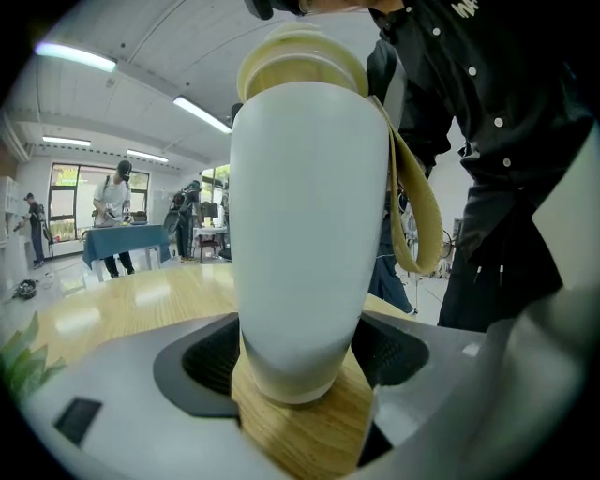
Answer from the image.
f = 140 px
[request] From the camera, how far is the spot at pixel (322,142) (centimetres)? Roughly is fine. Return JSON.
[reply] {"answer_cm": 7}
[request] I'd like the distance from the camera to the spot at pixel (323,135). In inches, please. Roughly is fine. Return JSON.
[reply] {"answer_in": 3}
